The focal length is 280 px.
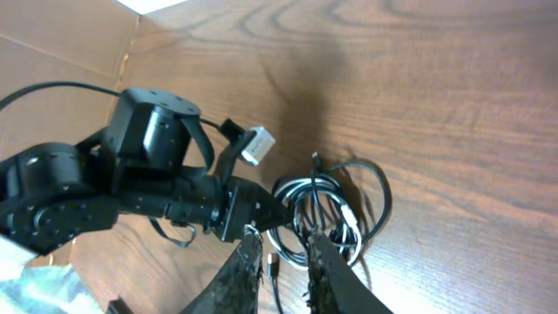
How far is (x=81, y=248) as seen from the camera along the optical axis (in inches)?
32.61

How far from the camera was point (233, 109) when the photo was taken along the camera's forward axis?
519 mm

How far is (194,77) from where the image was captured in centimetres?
62.0

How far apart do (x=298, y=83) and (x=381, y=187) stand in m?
0.203

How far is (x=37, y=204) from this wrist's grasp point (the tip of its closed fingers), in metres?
0.201

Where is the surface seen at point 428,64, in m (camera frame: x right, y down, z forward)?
(0.175, -0.104, 0.322)

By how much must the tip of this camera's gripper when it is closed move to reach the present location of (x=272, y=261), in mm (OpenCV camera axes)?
(-5, 115, 307)

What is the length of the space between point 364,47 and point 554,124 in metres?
0.216

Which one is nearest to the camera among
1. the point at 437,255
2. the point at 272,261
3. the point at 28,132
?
the point at 437,255

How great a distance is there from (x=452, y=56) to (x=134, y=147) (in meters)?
0.339

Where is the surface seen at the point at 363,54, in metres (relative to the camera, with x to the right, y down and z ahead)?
(0.116, -0.135, 0.376)

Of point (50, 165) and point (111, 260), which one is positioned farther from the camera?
point (111, 260)

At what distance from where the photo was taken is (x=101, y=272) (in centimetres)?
72.2

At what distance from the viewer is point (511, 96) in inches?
10.62

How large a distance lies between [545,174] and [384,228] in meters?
0.151

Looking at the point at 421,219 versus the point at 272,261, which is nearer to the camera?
the point at 421,219

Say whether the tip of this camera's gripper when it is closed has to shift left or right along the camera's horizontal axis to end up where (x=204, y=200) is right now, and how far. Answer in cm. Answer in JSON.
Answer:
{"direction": "left", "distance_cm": 7.5}

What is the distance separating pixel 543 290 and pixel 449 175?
0.376 feet

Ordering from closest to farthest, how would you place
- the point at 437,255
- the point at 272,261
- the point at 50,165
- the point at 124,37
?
the point at 50,165 → the point at 437,255 → the point at 272,261 → the point at 124,37

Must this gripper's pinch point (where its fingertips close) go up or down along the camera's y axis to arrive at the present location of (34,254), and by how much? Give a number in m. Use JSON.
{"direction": "down", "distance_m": 0.040}

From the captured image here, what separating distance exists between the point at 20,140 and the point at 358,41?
2.881 feet

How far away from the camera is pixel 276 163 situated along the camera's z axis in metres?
0.432

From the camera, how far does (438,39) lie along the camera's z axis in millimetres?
321

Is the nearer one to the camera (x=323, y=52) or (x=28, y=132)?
(x=323, y=52)

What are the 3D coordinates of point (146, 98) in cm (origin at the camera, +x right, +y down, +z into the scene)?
(-11.4, -5.1, 24.7)

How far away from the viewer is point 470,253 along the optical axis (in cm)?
26.6

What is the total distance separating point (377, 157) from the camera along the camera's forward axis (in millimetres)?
339
